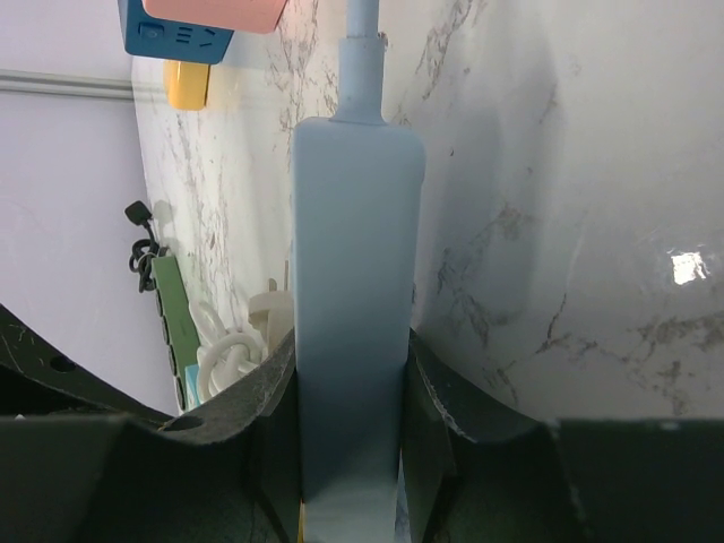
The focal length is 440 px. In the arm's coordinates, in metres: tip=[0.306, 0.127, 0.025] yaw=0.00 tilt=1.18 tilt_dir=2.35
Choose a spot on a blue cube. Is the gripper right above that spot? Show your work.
Blue cube: pixel (149, 36)
Where the gripper would land: (394, 327)
Offset right in the image ≈ -0.180 m
Offset up in the image ≈ 0.145 m
Image right, in the arm's axes = (cos(yaw), sin(yaw)) = (cos(0.00), sin(0.00)) = (1.000, 0.000)
Image up, in the arm's axes = (-sin(yaw), cos(yaw)) = (0.000, 1.000)
Move = offset right * image right + offset up * image up = -0.180 * (1.000, 0.000) + 0.145 * (0.000, 1.000) = (-0.180, 0.145) m
Goal = tip + move = (0.306, 0.127) + (-0.180, 0.145) = (0.126, 0.272) m
Distance to move = sqrt((-0.180)^2 + 0.145^2) = 0.231 m
Lined up (within 0.02 m)? 0.231 >= 0.02, so no
